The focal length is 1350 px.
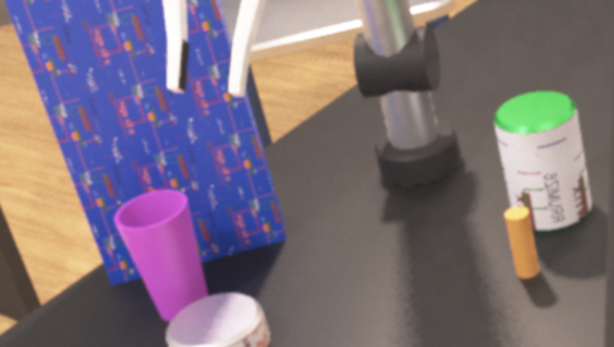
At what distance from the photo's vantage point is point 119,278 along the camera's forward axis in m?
1.326

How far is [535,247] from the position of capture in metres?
1.205

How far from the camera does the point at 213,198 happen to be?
1.296 metres

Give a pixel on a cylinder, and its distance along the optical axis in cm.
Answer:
(521, 241), 114.8 cm

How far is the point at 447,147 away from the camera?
134.6 centimetres

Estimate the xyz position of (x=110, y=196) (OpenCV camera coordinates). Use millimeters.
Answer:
(-185, 22, 1285)

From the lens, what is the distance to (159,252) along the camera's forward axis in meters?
1.198

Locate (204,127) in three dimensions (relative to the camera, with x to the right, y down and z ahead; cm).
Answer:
(-9.5, -4.2, 126.3)

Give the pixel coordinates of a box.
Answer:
(128, 102)

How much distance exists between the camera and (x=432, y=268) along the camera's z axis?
1.216 m

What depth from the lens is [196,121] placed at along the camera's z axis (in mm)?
1259

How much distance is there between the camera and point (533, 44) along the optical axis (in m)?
1.589

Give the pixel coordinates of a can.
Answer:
(544, 159)
